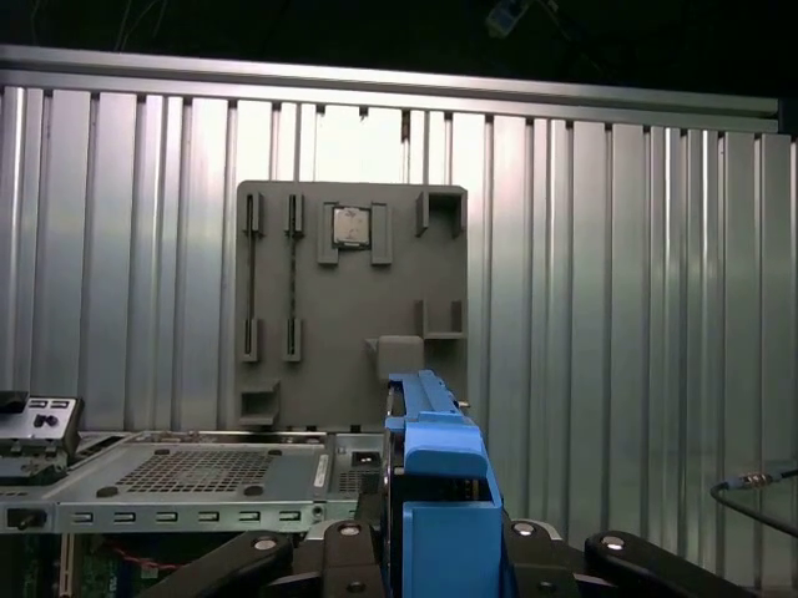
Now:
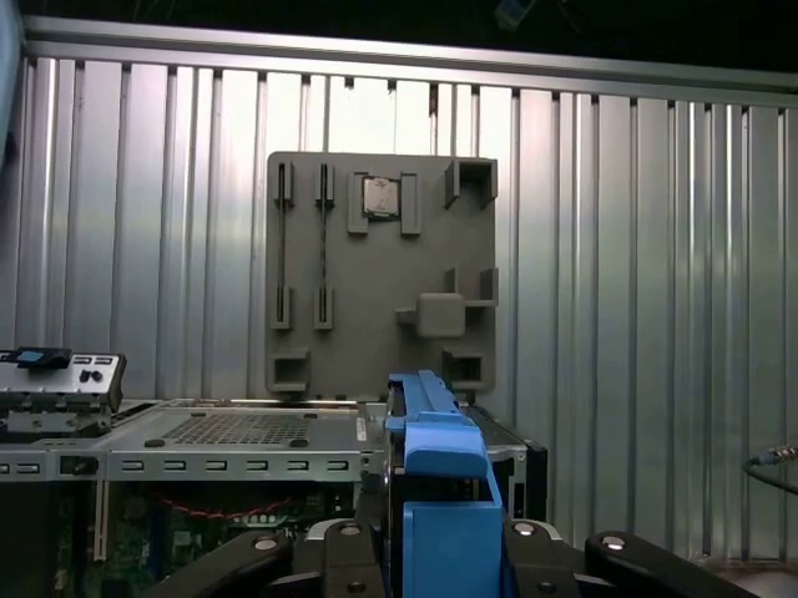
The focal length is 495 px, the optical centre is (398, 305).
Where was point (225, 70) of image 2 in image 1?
[194, 98]
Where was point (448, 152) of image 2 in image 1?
[420, 179]
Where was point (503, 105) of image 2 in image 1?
[476, 131]
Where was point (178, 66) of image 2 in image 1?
[148, 94]
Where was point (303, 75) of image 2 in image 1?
[274, 102]
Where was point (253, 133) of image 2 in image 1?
[223, 162]
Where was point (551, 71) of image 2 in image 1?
[526, 97]
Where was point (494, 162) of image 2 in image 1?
[464, 192]
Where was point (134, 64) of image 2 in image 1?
[102, 92]
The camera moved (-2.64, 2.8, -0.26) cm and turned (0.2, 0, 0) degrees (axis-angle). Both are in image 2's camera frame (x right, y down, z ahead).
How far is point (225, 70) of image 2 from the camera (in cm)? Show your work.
In image 1: (194, 98)
Lens distortion: small
Corrected for the turn = (194, 98) rotated by (-0.2, 0, 0) degrees = (194, 100)
Parallax in x = 194 - 225 = -31 px
Pixels from centre = 194 - 398 = -204 px
Depth = (focal length × move right - pixels from centre × move ahead) / parallax = (495 × (-2.64) - (-204) × (-0.26)) / (-31) = (-1306.8 - 53.04) / (-31) = -1359.84 / (-31) = 43.9 cm
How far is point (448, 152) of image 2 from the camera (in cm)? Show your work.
In image 1: (420, 179)
Lens distortion: small
Corrected for the turn = (420, 179) rotated by (-0.2, 0, 0) degrees = (420, 181)
Parallax in y = 181 - 152 = 29 px
Pixels from centre = 181 - 305 = -124 px
Depth = (focal length × move down - pixels from centre × move ahead) / parallax = (495 × 2.8 - (-124) × (-0.26)) / 29 = (1386 - 32.24) / 29 = 1353.76 / 29 = 46.7 cm
